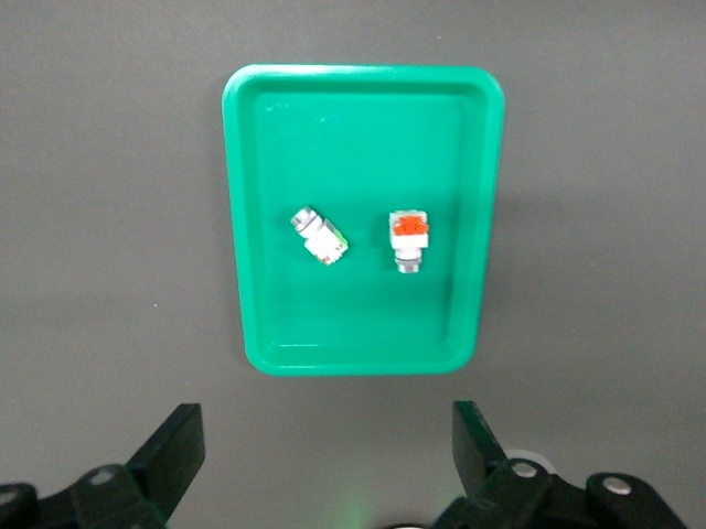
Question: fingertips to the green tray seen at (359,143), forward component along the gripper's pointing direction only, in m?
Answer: Approximately 0.287 m

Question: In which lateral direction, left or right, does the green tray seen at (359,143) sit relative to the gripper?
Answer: Right

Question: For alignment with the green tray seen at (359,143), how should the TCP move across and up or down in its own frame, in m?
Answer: 0.013 m right; 0.166 m up

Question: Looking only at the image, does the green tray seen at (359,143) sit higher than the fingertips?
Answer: Yes

